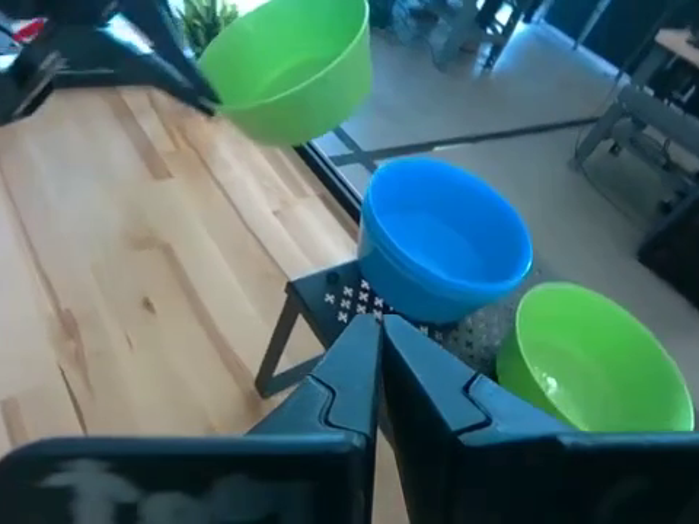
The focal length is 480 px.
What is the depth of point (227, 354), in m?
0.434
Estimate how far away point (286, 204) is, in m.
0.598
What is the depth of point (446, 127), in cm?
273.5
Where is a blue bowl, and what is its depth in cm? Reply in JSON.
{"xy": [444, 239], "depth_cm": 37.0}
